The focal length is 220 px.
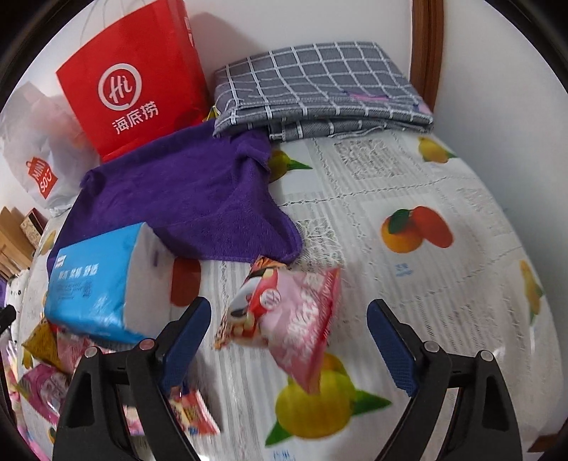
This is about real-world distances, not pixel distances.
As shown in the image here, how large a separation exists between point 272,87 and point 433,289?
13.07 inches

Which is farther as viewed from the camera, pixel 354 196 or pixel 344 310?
pixel 354 196

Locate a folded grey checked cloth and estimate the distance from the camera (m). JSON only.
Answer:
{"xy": [316, 89], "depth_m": 0.265}

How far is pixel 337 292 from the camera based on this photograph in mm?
123

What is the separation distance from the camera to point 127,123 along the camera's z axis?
25.0 cm

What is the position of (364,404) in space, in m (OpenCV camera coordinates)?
(0.050, 0.109, 0.109)

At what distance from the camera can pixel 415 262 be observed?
0.164 meters

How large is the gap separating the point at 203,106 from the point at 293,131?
168mm

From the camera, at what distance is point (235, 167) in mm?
213

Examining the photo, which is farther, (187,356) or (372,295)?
(372,295)

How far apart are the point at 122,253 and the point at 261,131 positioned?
8.25 inches

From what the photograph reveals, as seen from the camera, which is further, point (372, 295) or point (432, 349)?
point (372, 295)

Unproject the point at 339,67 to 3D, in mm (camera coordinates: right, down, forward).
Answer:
(91, -312, 294)

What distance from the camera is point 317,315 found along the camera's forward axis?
10.7cm

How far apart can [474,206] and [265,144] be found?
264mm

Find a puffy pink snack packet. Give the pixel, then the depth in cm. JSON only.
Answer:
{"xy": [295, 319], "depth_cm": 10.8}

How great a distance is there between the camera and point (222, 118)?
9.09 inches

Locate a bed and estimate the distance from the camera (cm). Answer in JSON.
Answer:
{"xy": [444, 184], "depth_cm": 21.4}

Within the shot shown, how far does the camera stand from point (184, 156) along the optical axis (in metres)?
0.286

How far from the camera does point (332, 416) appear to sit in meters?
0.107
